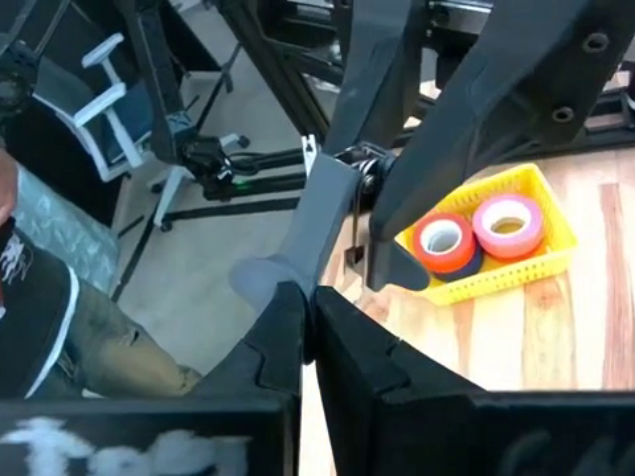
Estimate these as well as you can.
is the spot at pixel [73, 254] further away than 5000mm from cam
nope

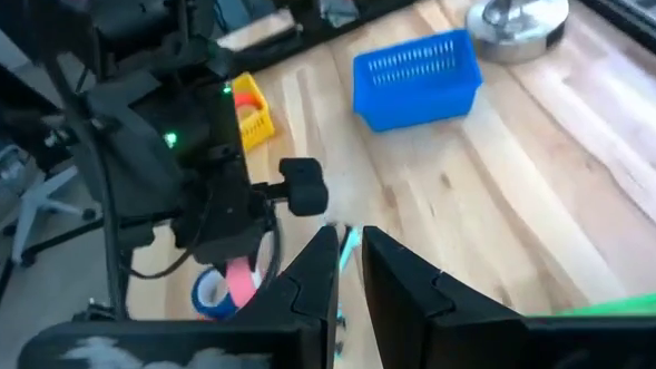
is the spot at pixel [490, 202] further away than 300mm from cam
yep

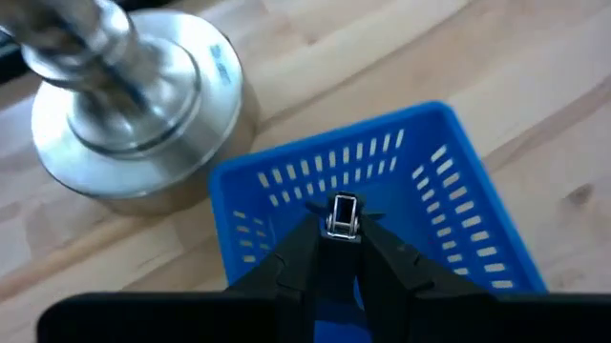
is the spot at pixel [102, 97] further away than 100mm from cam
yep

